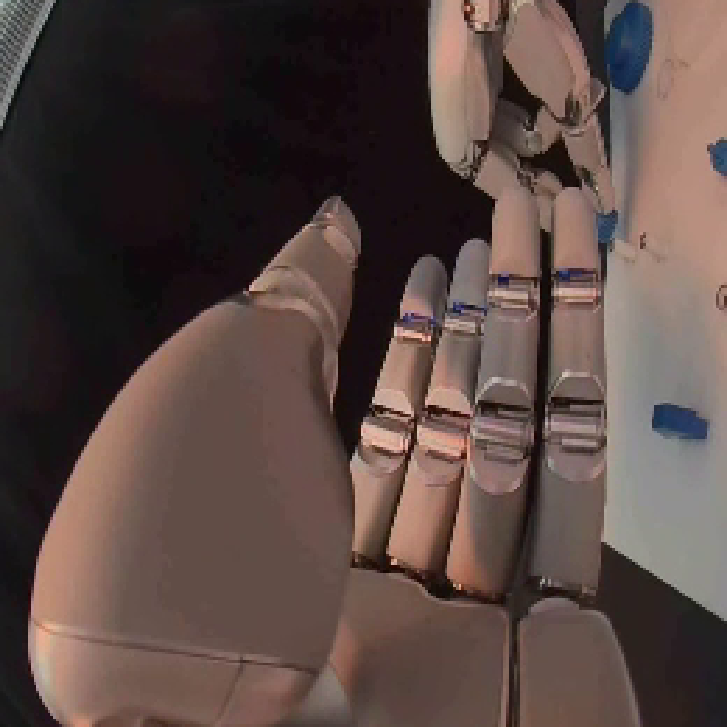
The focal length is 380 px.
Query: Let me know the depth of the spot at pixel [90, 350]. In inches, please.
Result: 24.2
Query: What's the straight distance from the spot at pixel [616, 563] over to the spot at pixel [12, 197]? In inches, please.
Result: 49.1
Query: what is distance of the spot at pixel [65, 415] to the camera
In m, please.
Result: 0.608
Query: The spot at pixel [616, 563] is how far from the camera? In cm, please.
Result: 18.7
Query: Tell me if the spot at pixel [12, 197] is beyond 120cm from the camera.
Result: no
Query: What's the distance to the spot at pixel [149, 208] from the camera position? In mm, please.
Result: 630
